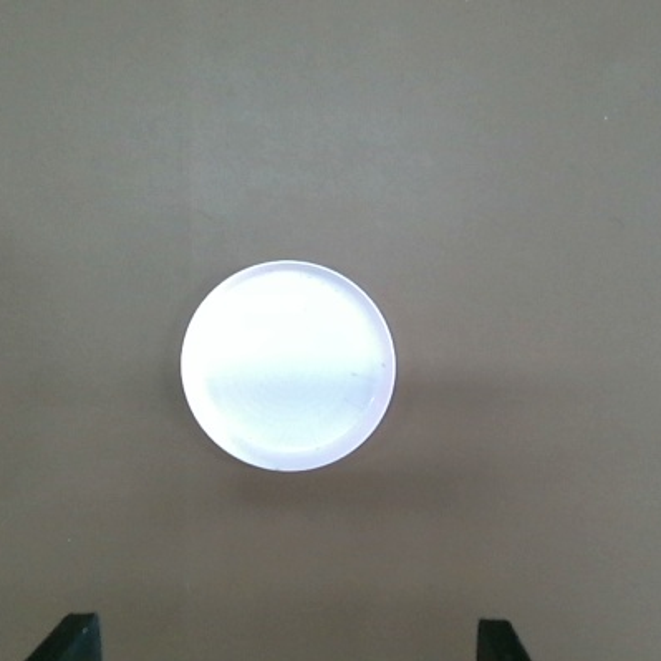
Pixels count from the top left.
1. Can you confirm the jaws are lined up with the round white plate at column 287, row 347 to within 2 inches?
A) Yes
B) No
B
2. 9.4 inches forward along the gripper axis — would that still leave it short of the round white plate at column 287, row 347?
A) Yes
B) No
A
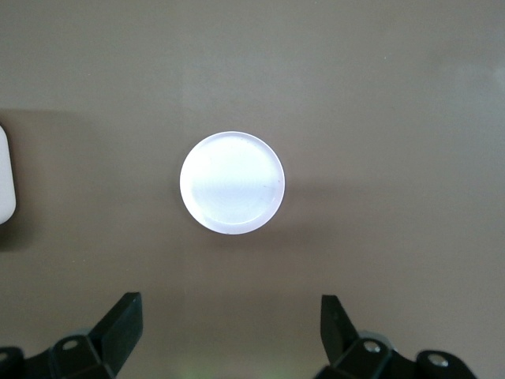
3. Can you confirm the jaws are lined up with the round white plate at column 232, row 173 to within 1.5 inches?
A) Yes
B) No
B
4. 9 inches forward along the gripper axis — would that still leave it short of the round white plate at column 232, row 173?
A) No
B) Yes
B
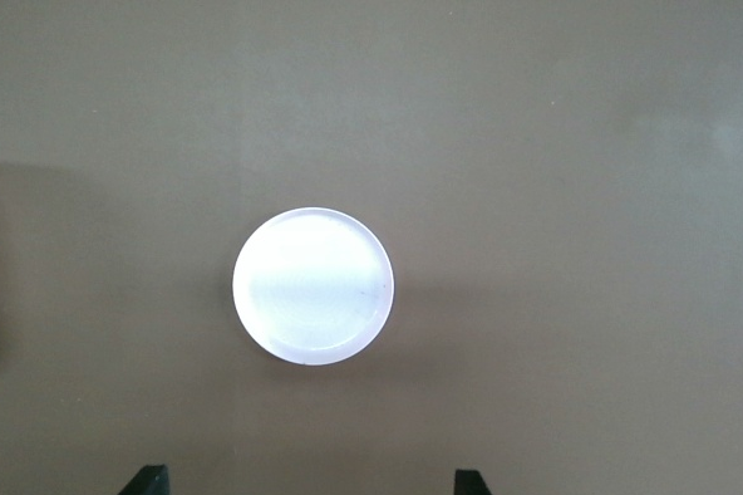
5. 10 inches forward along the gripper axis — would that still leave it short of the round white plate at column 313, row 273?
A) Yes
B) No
A
